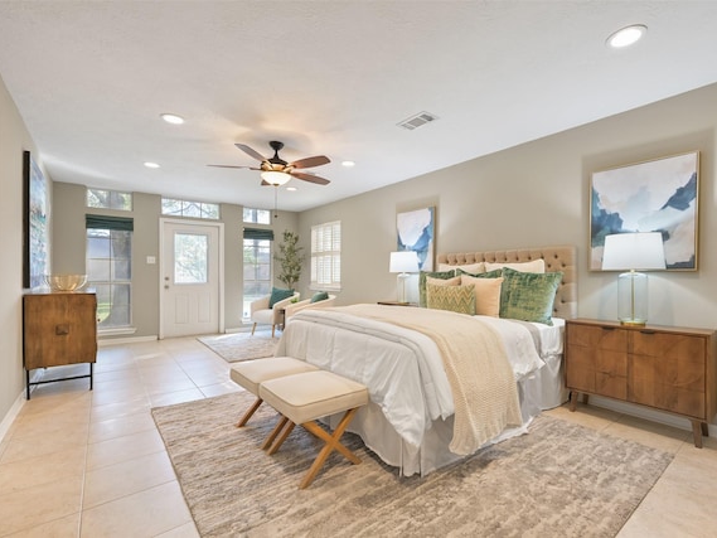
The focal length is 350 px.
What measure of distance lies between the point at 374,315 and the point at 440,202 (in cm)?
240

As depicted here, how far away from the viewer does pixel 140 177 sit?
5.15m

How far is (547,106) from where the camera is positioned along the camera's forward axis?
2.77m

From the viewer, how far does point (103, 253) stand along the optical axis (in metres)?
5.99

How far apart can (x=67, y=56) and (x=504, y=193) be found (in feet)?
12.3

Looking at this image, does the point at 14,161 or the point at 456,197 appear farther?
the point at 456,197

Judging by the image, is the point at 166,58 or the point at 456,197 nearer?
the point at 166,58

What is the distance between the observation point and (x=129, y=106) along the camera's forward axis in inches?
116

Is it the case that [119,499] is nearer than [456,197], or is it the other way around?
[119,499]

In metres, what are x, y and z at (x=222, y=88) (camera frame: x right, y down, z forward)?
(-0.98, -1.31, 2.61)

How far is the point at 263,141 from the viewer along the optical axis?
362 cm

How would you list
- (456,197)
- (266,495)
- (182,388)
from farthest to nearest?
(456,197)
(182,388)
(266,495)

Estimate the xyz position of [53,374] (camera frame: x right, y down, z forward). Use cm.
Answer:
(-347, 121, 419)

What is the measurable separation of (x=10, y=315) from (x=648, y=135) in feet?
17.3

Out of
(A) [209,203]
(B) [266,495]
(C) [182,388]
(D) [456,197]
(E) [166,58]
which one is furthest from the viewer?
(A) [209,203]

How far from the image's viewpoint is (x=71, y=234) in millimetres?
5667

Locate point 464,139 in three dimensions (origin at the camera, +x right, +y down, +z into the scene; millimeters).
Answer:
(1073, -1307, 3481)

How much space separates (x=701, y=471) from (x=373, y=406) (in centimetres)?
197

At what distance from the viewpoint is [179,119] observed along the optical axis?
3145 mm

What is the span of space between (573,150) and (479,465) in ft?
9.32

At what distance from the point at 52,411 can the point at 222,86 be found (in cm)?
301

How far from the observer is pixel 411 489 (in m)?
1.87

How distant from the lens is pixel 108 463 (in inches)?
88.2
